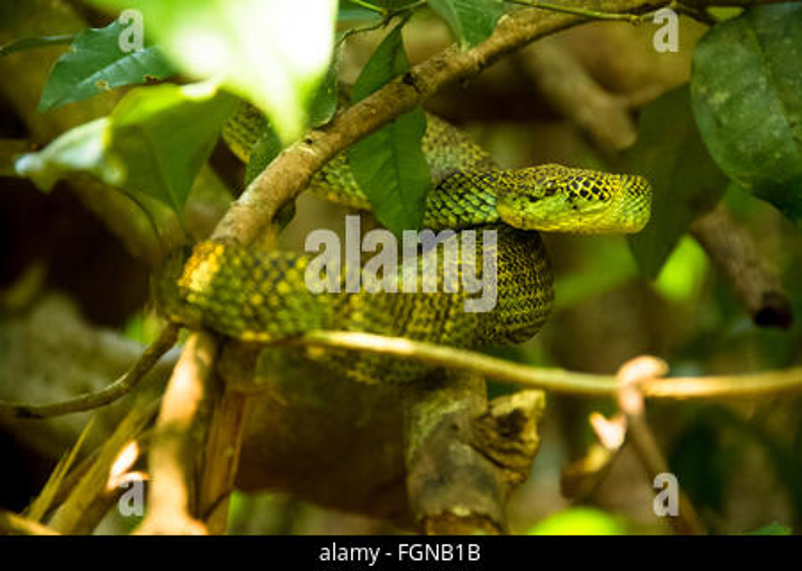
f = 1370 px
Would the large green leaf at 141,143 make it through a 3 inches-wide passage? Return a boolean.
=> true
please estimate depth for the large green leaf at 141,143
Roughly is fine.
=> It's roughly 16 inches from the lens.
